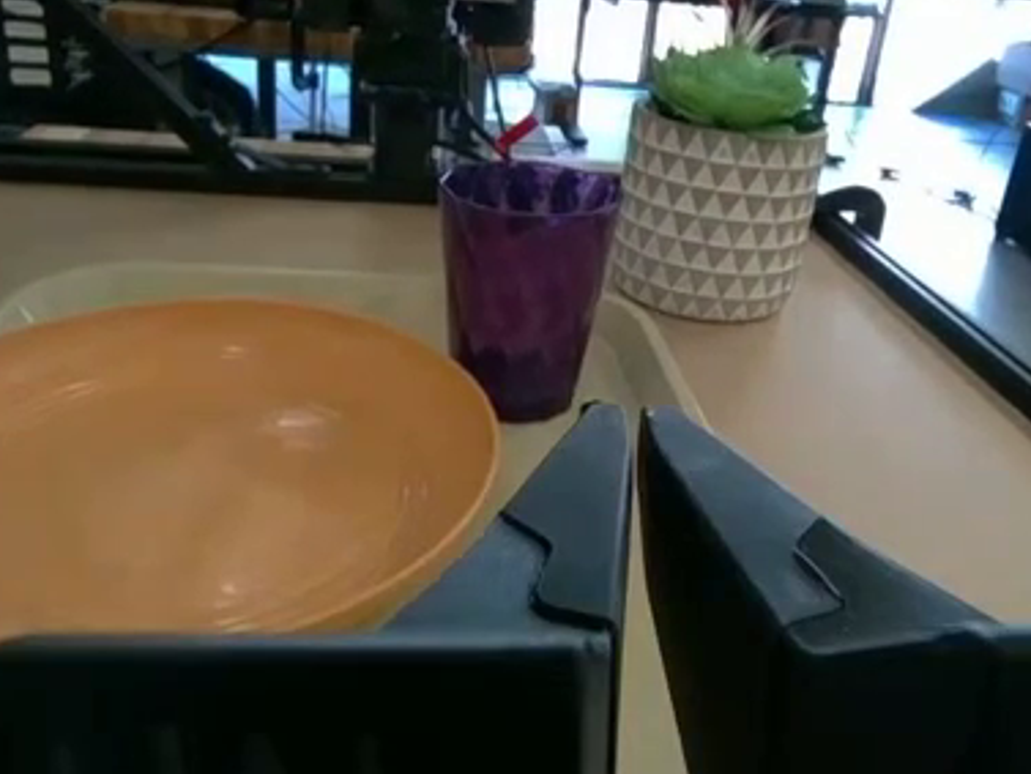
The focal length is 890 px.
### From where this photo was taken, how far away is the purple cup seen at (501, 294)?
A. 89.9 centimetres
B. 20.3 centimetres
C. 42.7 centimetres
C

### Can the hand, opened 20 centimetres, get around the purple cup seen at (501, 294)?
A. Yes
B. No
A

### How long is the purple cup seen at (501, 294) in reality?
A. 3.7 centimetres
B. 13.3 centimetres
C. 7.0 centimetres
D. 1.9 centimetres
B

